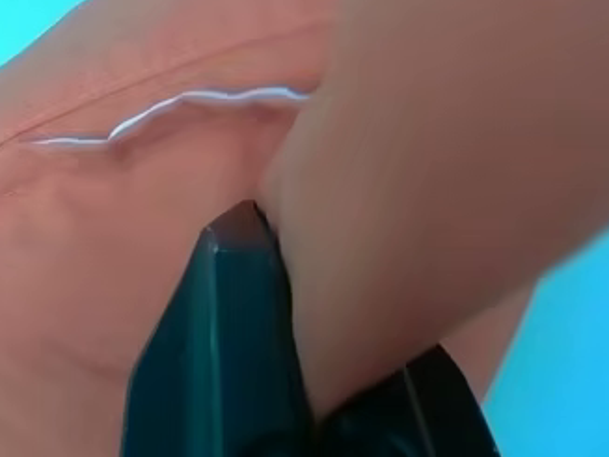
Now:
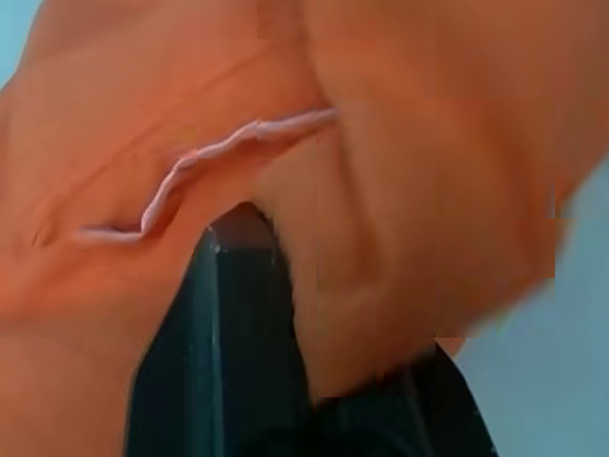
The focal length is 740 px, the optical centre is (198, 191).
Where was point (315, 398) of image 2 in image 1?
on the gripper
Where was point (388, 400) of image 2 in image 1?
on the gripper
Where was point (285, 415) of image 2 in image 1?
on the gripper
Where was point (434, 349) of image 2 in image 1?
on the gripper
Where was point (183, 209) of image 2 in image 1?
hidden
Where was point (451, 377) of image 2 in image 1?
on the gripper
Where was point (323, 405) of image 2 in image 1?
on the gripper
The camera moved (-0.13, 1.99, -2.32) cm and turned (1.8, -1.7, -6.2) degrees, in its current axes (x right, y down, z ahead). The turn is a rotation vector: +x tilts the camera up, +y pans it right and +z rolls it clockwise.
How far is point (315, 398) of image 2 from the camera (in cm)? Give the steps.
In image 1: it moves with the camera, so can't triangulate
Depth by eye ≈ 6.5 cm
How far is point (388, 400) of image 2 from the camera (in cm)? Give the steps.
In image 1: it moves with the camera, so can't triangulate
Depth by eye ≈ 6.6 cm
